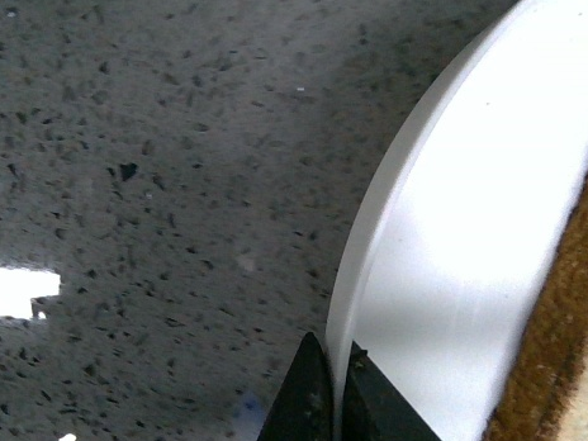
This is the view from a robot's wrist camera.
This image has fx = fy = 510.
Operator: How much distance lies between pixel 39,141 and pixel 583,93, point to point?
1: 12.0 centimetres
2: 25.1 centimetres
3: 2.7 centimetres
4: 5.7 centimetres
Robot: 1: 12.0 centimetres
Operator: Range to pixel 525,179?
1: 20.9 centimetres
2: 11.9 centimetres
3: 6.7 centimetres
Robot: 2: 11.9 centimetres
Operator: the depth at pixel 535,411?
1: 11.8 centimetres
2: 2.7 centimetres
3: 5.7 centimetres
Robot: 1: 11.8 centimetres
Operator: Where along the depth axis is pixel 285,232, counting from the camera?
1: 6.4 centimetres
2: 21.8 centimetres
3: 3.5 centimetres
4: 11.8 centimetres
Robot: 4: 11.8 centimetres
Operator: Along the viewing direction, how far away is pixel 58,8?
1: 10.0 centimetres
2: 5.8 centimetres
3: 3.4 centimetres
Robot: 1: 10.0 centimetres
